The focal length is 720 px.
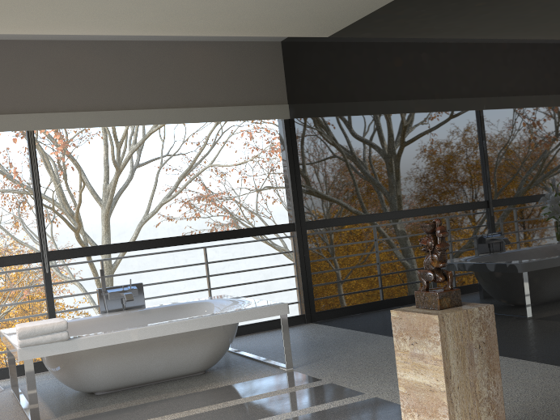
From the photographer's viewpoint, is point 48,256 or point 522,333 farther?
point 48,256

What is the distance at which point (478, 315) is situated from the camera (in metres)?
2.91

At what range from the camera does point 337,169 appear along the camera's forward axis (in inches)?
270

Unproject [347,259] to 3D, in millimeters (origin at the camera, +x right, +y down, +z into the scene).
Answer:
(644, 472, 6837)

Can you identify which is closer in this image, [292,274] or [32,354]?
[32,354]

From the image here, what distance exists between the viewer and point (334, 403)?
430 cm

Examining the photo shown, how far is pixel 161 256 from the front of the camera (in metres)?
8.58

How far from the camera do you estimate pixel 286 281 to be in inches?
378

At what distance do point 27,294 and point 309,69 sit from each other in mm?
29995

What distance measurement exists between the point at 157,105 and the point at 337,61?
1.79 meters

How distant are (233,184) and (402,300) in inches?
147

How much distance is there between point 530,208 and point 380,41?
2.08 metres

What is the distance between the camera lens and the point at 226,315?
5184 mm

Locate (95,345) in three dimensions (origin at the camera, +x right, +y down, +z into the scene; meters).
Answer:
(-1.23, 0.91, 4.76)

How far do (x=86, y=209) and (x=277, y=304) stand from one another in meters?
3.71

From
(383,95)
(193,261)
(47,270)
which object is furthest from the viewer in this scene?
(193,261)

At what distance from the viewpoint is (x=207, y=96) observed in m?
7.24

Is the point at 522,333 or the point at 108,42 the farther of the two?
the point at 108,42

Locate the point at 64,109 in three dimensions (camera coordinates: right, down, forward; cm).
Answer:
(-198, -92, 662)

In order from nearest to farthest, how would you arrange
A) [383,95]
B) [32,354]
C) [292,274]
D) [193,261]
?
[32,354], [383,95], [193,261], [292,274]

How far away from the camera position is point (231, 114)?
733cm

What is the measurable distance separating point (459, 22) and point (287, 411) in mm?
2967

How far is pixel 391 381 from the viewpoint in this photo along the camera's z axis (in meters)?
4.69
